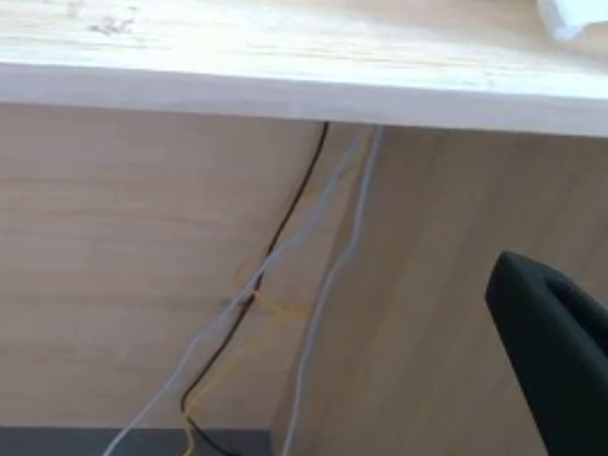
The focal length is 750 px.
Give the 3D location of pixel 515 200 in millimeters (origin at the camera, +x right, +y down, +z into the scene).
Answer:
(156, -19, 634)

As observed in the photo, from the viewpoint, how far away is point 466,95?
0.344 meters

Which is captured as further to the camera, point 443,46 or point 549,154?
point 549,154

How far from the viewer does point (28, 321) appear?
1.007 m

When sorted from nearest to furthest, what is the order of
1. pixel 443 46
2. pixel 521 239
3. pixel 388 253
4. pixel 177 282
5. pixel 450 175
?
pixel 443 46, pixel 521 239, pixel 450 175, pixel 388 253, pixel 177 282

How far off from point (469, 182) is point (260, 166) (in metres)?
0.280

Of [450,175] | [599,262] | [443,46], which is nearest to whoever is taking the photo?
[443,46]

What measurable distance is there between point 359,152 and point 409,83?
1.873 feet

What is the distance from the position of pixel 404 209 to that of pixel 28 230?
445 millimetres

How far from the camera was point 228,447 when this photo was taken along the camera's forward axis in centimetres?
120.4

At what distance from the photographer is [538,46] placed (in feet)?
1.231

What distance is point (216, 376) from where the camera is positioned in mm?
1142

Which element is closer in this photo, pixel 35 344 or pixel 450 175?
pixel 450 175

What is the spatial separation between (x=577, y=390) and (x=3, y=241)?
2.925 ft

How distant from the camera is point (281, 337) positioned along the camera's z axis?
110.2 cm

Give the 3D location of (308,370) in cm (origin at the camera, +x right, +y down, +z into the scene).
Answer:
(0.2, 19.8, 106.3)

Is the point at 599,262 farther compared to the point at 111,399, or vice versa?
the point at 111,399

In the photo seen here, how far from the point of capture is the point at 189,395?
1.162 meters

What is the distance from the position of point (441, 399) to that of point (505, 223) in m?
0.182

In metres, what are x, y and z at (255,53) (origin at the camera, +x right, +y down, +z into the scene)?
(-0.022, -0.073, 0.332)

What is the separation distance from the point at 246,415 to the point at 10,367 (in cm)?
38.5

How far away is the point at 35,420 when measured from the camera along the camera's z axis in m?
1.154

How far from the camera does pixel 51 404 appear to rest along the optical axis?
3.717 feet
